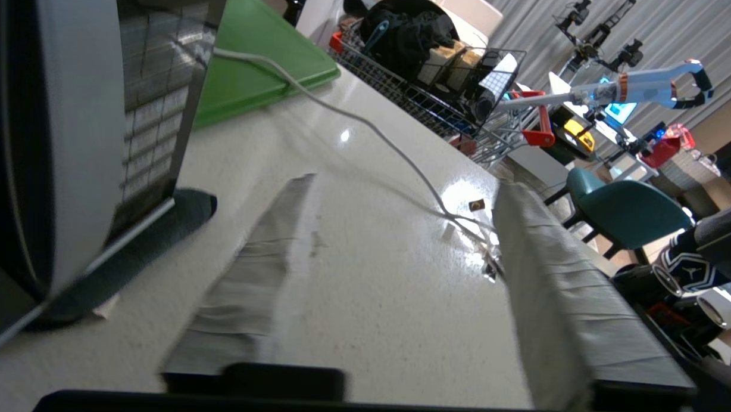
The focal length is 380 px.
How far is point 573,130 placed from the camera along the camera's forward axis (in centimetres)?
257.1

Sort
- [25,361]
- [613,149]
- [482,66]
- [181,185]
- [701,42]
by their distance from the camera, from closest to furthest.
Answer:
1. [25,361]
2. [181,185]
3. [482,66]
4. [613,149]
5. [701,42]

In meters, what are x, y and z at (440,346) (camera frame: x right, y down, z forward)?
(0.080, 0.151, 0.410)

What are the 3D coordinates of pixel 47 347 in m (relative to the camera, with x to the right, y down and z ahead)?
(-0.207, 0.092, 0.249)

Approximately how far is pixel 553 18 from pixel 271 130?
161.37 inches

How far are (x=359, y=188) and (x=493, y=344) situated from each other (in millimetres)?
258

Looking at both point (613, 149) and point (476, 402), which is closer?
point (476, 402)

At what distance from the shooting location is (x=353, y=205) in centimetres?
48.9

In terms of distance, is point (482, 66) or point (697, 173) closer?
point (482, 66)

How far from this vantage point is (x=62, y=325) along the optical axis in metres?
0.260

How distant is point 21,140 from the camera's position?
12.6 centimetres

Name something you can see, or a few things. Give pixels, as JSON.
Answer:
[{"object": "white cable", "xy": [370, 124]}, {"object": "wire basket", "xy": [445, 70]}]

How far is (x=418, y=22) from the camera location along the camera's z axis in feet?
3.746

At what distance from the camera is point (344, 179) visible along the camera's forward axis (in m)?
0.515

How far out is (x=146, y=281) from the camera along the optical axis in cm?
30.6

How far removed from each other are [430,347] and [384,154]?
310 mm

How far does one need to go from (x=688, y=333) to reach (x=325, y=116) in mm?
676

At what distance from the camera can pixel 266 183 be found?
440 mm
